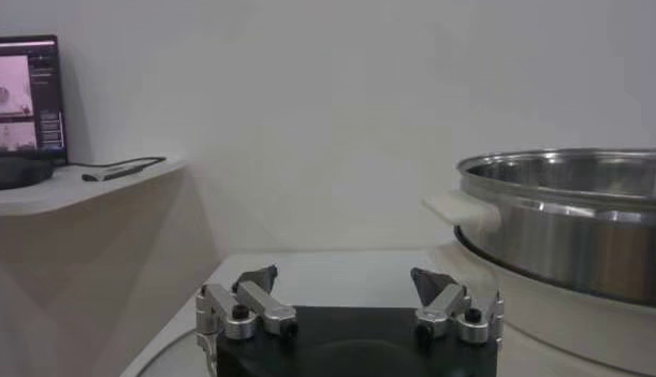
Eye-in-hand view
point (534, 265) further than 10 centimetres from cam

Yes.

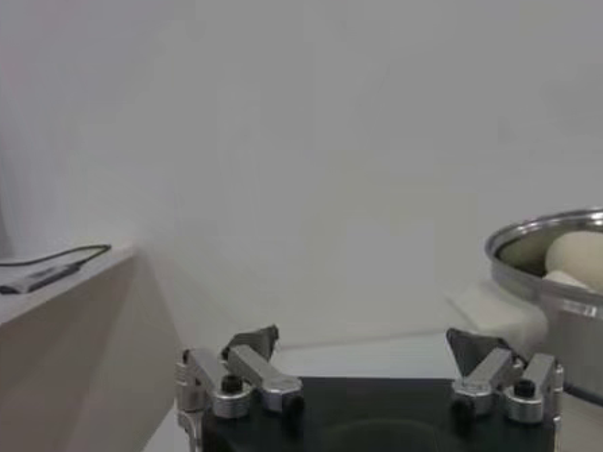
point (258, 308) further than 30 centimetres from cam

Yes.

